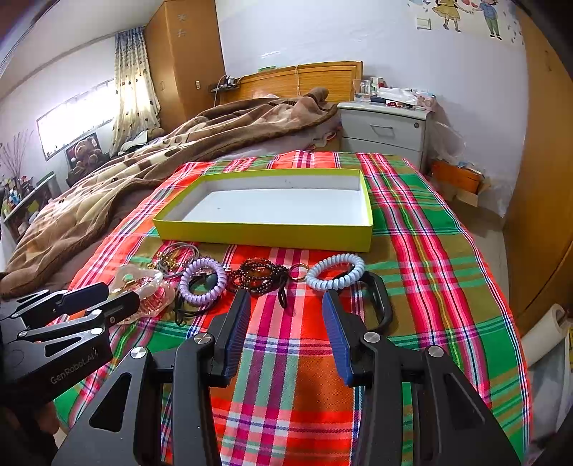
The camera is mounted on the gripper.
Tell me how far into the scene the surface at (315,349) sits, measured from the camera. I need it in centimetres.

About 15.0 centimetres.

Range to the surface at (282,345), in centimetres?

That's 15.5 centimetres.

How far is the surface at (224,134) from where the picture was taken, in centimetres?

Close to 68.8 centimetres.

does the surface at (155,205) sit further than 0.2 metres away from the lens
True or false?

True.

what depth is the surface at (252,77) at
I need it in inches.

About 58.2 inches from the camera.

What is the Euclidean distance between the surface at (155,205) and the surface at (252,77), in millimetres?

Close to 1705 millimetres.

